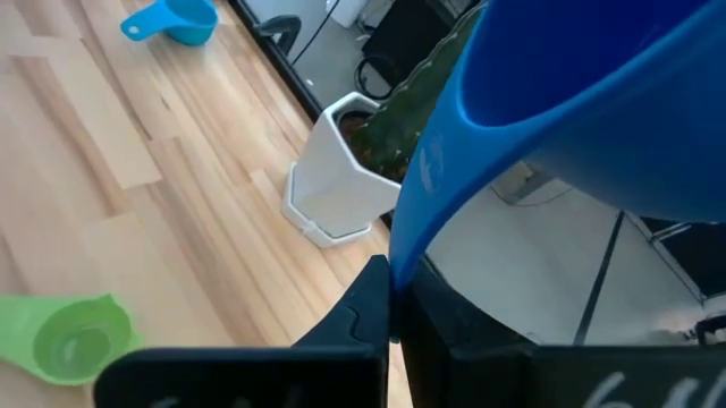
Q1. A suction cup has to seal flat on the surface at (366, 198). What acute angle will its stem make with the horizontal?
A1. 5 deg

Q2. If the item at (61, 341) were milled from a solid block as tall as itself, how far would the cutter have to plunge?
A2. 2 centimeters

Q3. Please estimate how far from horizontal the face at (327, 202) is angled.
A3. 83 deg

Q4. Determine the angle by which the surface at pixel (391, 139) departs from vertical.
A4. 4 deg

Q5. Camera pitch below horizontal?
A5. 41 deg

